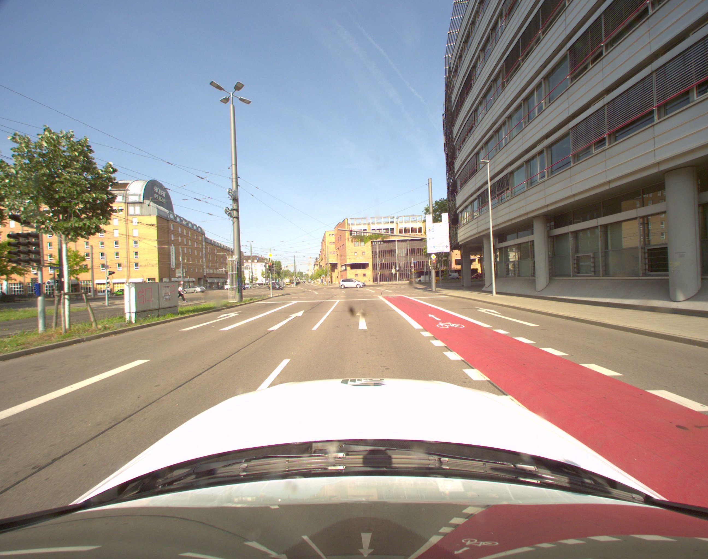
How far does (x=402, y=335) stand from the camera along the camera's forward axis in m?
6.98

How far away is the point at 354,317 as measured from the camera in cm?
1012

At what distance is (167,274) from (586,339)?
8566 cm

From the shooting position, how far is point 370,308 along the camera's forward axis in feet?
43.4

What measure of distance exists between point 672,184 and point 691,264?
2.42m

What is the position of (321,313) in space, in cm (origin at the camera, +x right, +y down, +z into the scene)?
(-167, 156, 1187)

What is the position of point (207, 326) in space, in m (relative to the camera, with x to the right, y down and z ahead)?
(-5.19, 1.62, 9.06)

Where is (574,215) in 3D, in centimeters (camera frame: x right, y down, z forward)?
(1022, -291, 1255)

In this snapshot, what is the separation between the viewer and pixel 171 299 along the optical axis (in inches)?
454

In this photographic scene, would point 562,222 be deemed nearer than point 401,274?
Yes

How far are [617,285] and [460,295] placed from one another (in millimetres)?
8766

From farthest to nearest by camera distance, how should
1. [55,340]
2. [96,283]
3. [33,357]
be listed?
[96,283]
[55,340]
[33,357]

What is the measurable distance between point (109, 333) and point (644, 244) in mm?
17710

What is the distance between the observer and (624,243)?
1051 cm

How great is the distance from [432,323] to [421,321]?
0.44 m

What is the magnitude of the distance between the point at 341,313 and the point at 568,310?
864cm

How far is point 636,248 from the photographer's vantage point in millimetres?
9886

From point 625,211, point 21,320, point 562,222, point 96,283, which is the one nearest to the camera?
point 625,211

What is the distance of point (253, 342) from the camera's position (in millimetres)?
6456

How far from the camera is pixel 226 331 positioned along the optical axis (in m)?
7.85

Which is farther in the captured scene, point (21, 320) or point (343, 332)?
point (21, 320)

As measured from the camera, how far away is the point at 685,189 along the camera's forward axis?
782 cm

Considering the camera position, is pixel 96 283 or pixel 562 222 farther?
pixel 96 283
